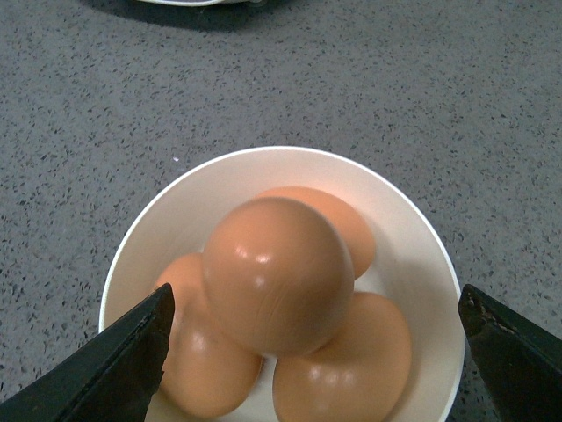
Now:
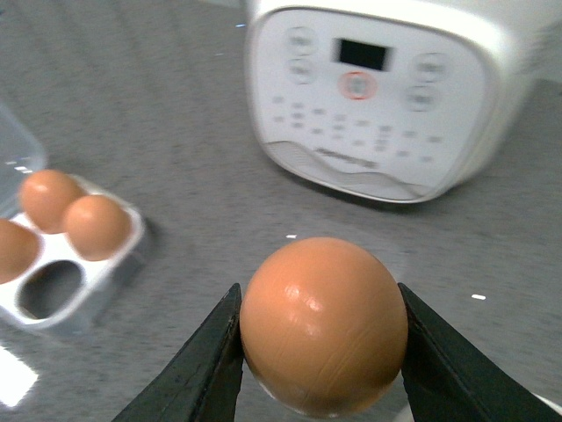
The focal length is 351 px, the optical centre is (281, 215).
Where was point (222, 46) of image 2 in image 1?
out of view
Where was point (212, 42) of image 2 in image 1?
out of view
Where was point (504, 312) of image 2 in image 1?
[333, 112]
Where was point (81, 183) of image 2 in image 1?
out of view
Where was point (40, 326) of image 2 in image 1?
out of view
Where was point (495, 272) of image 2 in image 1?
[327, 77]
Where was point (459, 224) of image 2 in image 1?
[293, 35]
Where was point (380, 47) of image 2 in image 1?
out of view
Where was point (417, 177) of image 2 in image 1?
out of view
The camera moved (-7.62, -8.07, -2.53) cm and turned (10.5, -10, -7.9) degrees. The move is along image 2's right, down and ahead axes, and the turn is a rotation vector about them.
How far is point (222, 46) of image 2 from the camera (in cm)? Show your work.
In image 1: out of view, so can't triangulate
Depth ≈ 47.4 cm
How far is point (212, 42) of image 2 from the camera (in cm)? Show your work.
In image 1: out of view, so can't triangulate
Depth ≈ 48.0 cm
